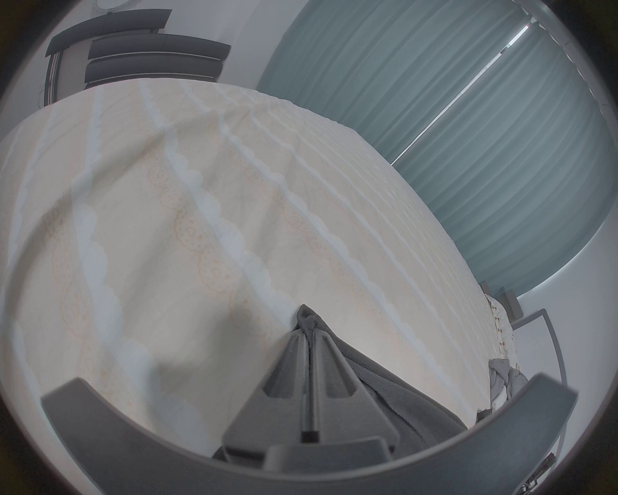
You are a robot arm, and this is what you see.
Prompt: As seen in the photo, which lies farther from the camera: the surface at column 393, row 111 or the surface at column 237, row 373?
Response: The surface at column 393, row 111

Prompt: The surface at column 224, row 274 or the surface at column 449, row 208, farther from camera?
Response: The surface at column 449, row 208

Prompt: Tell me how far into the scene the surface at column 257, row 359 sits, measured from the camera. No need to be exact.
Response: 7 cm

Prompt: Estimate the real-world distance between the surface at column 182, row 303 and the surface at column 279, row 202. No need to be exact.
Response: 11 cm

